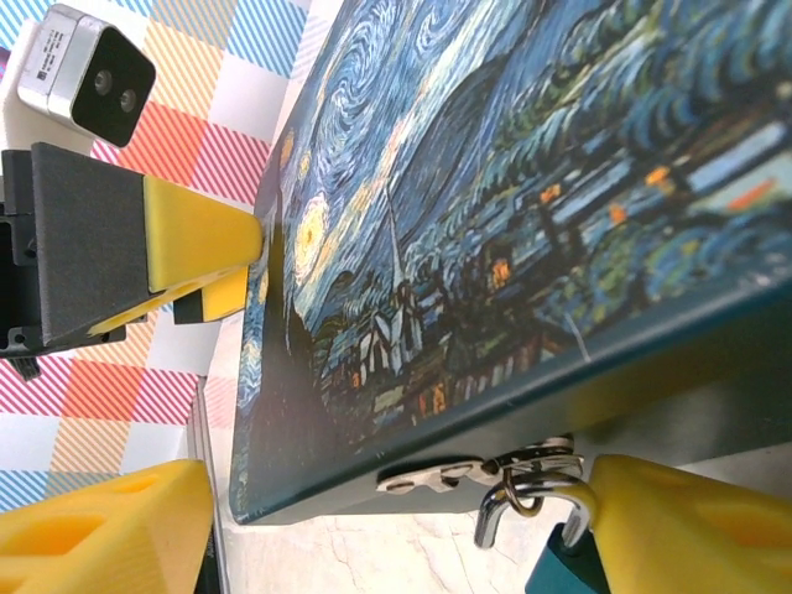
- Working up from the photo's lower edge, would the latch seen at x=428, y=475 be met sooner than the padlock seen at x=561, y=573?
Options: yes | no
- no
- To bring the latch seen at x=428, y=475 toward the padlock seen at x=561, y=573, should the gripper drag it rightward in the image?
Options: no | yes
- yes
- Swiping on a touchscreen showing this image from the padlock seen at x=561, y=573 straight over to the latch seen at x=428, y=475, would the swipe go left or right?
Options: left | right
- left
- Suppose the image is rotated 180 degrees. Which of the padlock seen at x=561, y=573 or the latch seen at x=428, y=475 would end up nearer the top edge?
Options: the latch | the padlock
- the padlock
